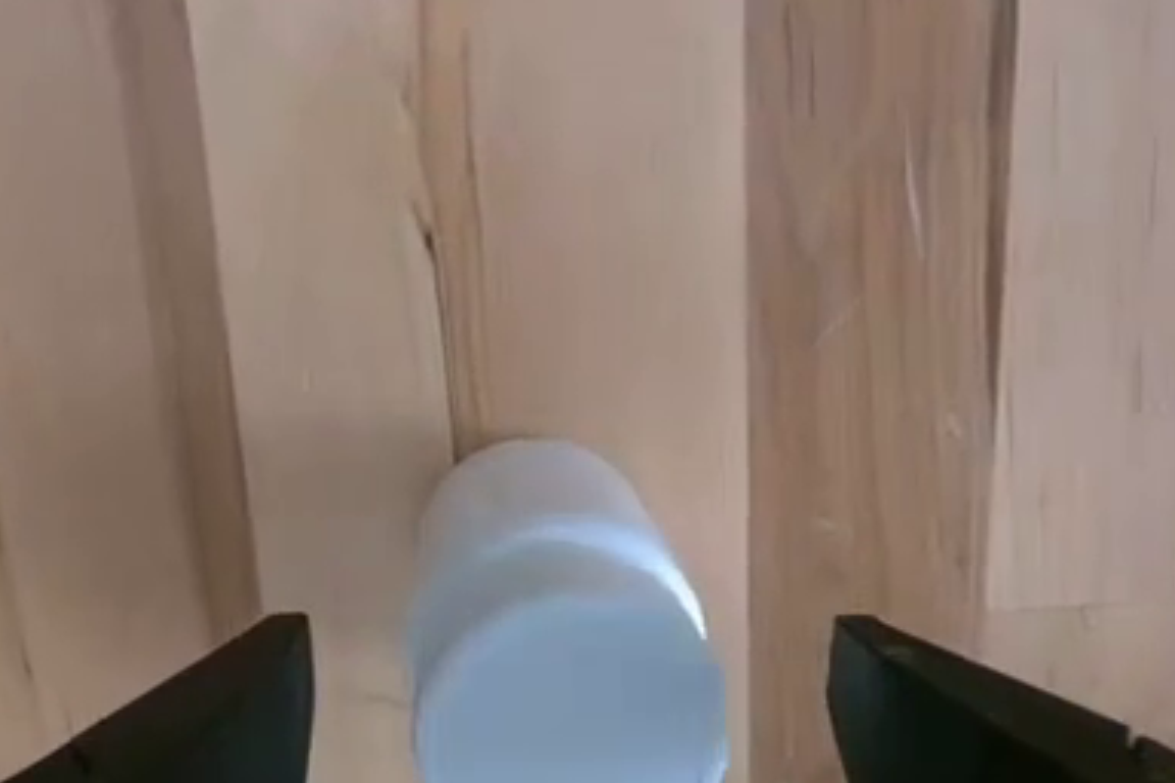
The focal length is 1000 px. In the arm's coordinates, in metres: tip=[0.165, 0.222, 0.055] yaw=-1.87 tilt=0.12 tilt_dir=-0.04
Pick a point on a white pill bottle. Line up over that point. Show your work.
White pill bottle: pixel (564, 659)
Going straight down, the gripper lands at: (588, 649)
Offset right in the picture ≈ -0.003 m
Offset up in the picture ≈ -0.001 m
Picture right, in the arm's axes = (cos(yaw), sin(yaw)) = (cos(-1.87), sin(-1.87)) = (-0.295, -0.956)
Picture up, in the arm's axes = (-sin(yaw), cos(yaw)) = (0.956, -0.295)
Move = offset right × picture right + offset up × picture up = -0.003 × (-0.295, -0.956) + (-0.001) × (0.956, -0.295) = (0.000, 0.003) m
New position = tip + move = (0.165, 0.222) + (0.000, 0.003) = (0.165, 0.225) m
Length of the move = √(0.000² + 0.003²) = 0.003 m
Lined up to begin with (within 0.02 m)? 0.003 < 0.02, so yes
